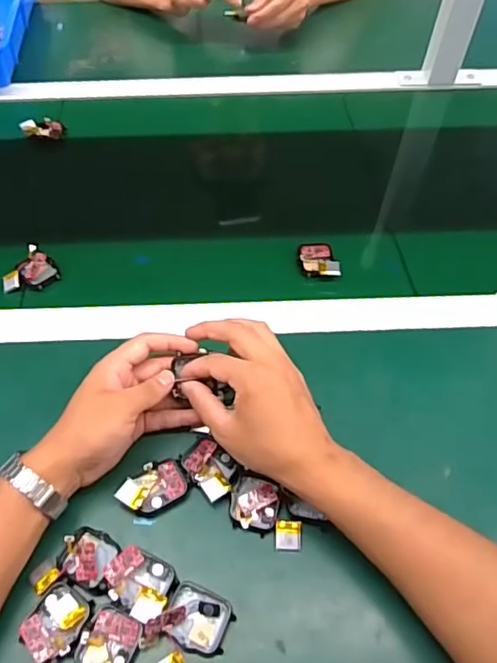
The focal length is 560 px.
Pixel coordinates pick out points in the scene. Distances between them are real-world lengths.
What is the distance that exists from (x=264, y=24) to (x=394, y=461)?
2.185 feet

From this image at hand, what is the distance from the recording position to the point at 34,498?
0.383 metres

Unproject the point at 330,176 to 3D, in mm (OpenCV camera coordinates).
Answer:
(159, -303, 1103)

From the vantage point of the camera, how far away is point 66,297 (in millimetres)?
578

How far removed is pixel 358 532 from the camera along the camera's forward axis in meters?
0.389

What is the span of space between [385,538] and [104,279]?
37.4 centimetres

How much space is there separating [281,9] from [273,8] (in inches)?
0.45

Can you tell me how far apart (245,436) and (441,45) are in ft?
2.131

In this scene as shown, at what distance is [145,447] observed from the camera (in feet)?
1.526

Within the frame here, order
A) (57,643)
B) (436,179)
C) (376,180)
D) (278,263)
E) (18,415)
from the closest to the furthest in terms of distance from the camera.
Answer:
(57,643)
(18,415)
(278,263)
(436,179)
(376,180)

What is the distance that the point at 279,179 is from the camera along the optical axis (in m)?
1.184

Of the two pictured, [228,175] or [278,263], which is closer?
[278,263]

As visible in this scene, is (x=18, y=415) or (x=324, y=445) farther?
(x=18, y=415)

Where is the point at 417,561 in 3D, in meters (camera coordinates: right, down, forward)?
(0.109, 0.149, 0.371)

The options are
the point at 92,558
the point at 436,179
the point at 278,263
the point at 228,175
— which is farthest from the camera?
the point at 228,175

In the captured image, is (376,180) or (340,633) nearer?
(340,633)

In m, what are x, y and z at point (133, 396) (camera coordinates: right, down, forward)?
(-0.090, 0.051, 0.425)

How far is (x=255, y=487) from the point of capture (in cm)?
44.5

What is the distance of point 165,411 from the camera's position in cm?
46.4

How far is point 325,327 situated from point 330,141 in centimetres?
63.3

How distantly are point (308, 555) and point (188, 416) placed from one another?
14.2cm

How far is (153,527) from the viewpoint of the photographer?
1.421ft

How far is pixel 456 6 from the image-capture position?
0.733 meters
